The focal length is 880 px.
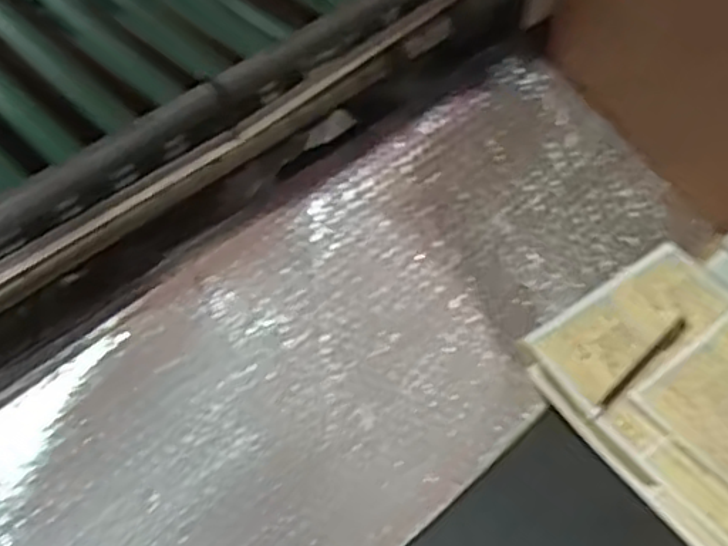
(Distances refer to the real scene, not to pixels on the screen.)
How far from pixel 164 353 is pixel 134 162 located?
16.8 centimetres

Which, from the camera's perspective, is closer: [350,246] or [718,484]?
[718,484]

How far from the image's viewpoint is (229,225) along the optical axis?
80.3 centimetres

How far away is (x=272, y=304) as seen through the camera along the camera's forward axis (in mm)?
792

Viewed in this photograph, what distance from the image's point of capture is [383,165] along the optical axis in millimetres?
866

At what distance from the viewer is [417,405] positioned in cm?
78.0

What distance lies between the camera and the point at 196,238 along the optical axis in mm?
789

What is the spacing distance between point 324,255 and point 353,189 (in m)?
0.074

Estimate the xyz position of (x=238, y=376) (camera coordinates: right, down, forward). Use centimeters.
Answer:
(-10.9, 8.9, 75.5)

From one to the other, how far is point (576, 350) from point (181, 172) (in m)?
0.397

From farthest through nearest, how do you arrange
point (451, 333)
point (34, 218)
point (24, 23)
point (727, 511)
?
point (24, 23)
point (451, 333)
point (727, 511)
point (34, 218)

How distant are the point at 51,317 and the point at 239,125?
22.1 centimetres

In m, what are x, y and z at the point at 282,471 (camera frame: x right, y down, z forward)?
(-0.068, 0.166, 0.728)

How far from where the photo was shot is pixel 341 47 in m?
0.774

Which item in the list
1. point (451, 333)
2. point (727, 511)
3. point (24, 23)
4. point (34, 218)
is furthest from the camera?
point (24, 23)

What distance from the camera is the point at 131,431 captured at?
711 mm

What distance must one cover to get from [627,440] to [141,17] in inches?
26.69

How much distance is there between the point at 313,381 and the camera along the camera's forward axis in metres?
0.771

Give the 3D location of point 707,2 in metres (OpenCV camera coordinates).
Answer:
(0.333, -0.262, 0.853)

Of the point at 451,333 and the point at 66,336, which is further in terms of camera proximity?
the point at 451,333

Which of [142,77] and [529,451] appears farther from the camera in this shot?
[142,77]

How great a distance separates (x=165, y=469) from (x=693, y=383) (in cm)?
47.7

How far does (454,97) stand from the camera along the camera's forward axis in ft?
3.047
